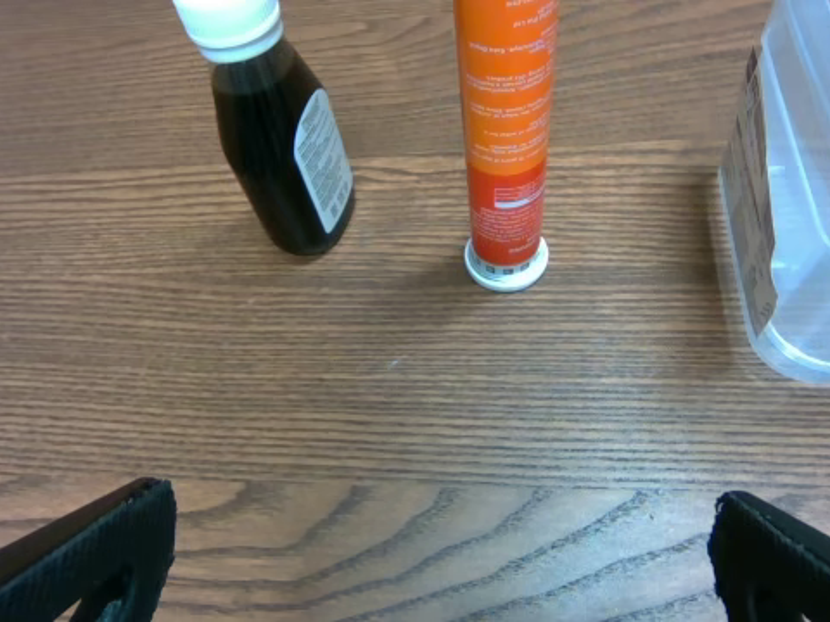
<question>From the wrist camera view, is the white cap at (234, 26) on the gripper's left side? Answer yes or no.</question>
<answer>Yes.</answer>
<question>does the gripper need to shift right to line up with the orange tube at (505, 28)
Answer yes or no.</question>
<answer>Yes.</answer>
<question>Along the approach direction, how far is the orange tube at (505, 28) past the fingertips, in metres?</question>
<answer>0.084 m.</answer>
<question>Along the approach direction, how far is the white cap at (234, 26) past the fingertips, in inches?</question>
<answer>4.6 in.</answer>
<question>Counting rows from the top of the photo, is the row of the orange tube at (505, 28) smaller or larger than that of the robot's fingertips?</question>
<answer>Smaller.</answer>
